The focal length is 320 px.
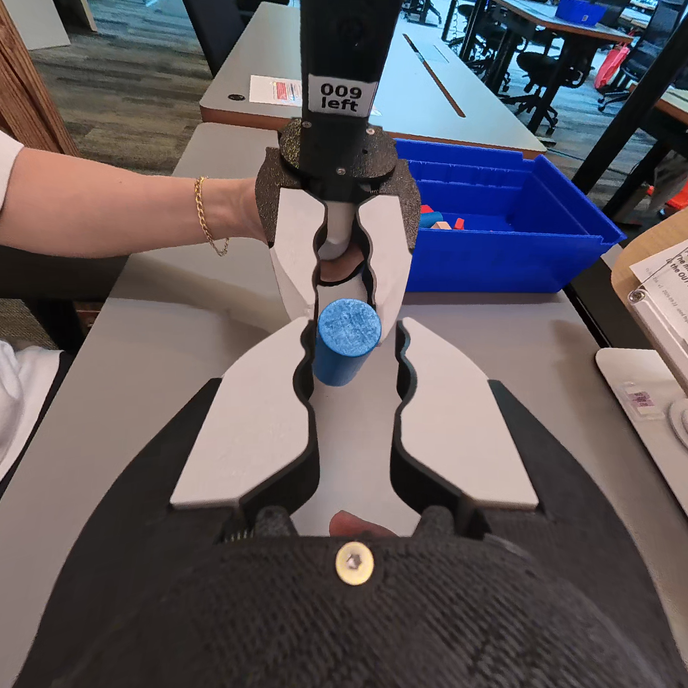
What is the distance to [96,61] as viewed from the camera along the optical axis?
266.0 centimetres

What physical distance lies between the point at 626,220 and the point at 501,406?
9.592 ft

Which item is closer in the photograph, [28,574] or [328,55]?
[328,55]

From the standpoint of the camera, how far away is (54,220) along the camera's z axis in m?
0.29

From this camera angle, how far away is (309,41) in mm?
153

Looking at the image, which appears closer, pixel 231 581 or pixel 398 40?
pixel 231 581

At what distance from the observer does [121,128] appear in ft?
6.73

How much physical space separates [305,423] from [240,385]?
25 millimetres

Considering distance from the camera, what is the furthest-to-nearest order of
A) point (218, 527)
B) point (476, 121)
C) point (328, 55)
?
1. point (476, 121)
2. point (328, 55)
3. point (218, 527)

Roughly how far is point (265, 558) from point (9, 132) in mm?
911

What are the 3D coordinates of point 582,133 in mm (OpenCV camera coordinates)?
(2448, -2165, 3176)

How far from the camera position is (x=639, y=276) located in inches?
11.95

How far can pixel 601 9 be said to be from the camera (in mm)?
2301

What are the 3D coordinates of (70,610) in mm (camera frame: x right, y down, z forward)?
(-41, 40, 50)

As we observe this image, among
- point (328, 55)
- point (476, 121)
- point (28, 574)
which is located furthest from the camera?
point (476, 121)

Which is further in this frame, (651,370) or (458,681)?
(651,370)

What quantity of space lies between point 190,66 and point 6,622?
3.89 metres

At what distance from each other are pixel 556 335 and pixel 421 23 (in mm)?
6239

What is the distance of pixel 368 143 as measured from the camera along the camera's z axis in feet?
0.65

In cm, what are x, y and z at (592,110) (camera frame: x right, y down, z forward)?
(299.7, -281.4, 372.0)

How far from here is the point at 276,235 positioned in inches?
6.76

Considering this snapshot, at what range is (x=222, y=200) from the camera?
0.899 feet
